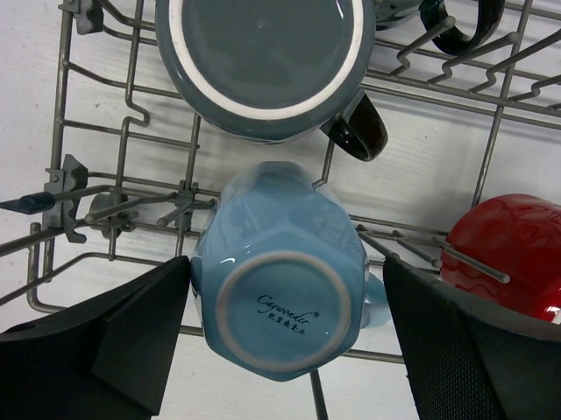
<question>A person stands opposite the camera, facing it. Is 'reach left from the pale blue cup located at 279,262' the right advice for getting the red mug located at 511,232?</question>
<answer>Yes</answer>
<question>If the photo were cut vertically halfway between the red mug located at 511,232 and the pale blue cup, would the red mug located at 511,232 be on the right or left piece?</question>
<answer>Right</answer>
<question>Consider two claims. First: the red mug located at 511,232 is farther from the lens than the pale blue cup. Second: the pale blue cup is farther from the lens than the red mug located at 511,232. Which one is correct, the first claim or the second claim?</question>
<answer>The first claim</answer>
